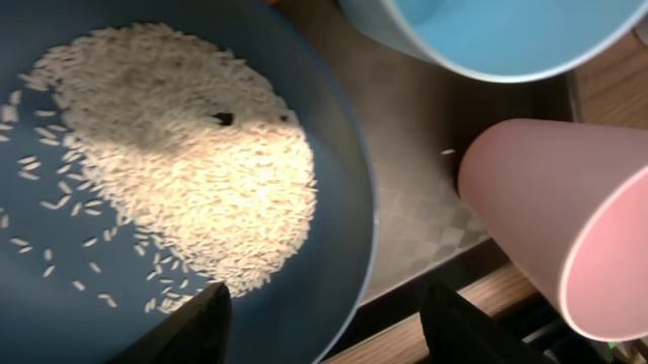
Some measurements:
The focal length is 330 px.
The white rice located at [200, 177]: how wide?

9.3 centimetres

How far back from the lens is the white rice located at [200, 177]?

15.2 centimetres

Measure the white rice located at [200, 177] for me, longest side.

13.2 centimetres

